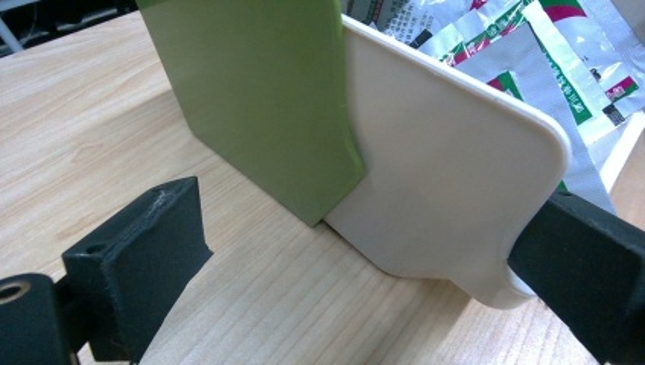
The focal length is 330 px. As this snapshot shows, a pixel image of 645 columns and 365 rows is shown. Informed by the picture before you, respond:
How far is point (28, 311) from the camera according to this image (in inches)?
2.07

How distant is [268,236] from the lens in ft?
0.586

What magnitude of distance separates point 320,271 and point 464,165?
106 mm

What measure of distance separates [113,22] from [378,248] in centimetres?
38.1

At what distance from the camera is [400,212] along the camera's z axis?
0.108 meters

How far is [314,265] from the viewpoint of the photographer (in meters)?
0.167

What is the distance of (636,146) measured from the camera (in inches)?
8.50

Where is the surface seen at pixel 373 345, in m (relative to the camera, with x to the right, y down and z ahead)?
(0.022, 0.071, 0.142)

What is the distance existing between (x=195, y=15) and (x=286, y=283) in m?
0.125

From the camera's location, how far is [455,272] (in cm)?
10.6

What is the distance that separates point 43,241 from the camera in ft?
0.590

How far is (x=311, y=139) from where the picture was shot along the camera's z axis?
12.7cm

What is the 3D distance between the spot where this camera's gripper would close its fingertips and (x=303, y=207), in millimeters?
61

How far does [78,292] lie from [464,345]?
14.3cm

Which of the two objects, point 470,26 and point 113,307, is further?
point 470,26

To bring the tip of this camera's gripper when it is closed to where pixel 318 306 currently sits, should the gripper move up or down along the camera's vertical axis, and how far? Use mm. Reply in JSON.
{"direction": "down", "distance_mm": 50}

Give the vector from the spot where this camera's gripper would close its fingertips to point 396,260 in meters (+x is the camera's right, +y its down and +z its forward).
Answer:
(0.023, 0.027, 0.031)

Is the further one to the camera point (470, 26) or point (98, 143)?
point (98, 143)

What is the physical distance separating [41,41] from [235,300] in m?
2.117

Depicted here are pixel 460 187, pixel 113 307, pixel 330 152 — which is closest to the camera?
pixel 113 307

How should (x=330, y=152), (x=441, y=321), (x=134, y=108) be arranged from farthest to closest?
(x=134, y=108)
(x=441, y=321)
(x=330, y=152)

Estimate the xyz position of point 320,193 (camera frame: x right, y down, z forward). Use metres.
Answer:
(-0.001, 0.005, 0.148)

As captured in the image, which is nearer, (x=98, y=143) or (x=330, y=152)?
(x=330, y=152)

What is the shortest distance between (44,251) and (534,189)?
22.3cm

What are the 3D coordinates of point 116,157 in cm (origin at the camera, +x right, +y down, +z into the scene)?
(-13.8, -1.7, 22.0)

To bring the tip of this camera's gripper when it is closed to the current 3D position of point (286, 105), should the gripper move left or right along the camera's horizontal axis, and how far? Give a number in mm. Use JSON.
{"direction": "left", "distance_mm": 23}

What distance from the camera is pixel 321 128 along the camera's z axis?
117 millimetres
